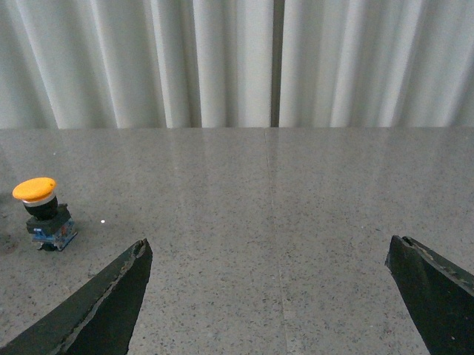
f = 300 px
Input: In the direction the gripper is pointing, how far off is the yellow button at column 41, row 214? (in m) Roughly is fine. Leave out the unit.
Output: 0.17
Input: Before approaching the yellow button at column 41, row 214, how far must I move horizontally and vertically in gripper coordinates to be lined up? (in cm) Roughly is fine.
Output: left by 21 / down by 11
